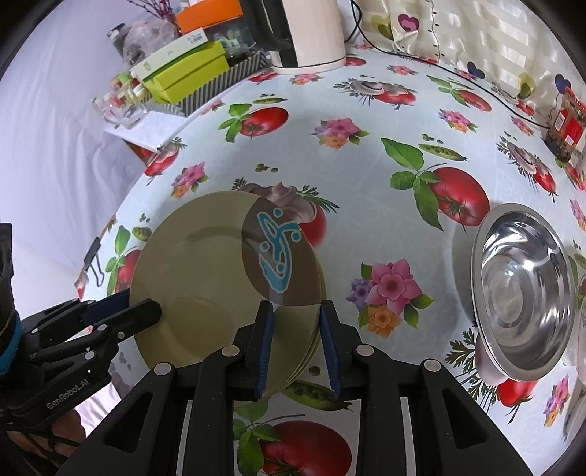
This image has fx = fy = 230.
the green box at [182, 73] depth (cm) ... 29
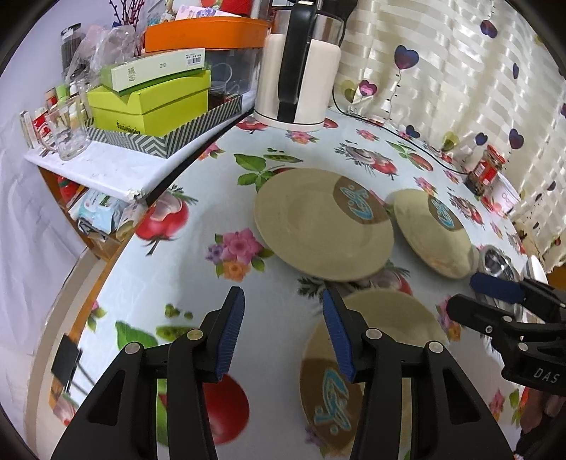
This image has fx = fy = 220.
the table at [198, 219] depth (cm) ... 21
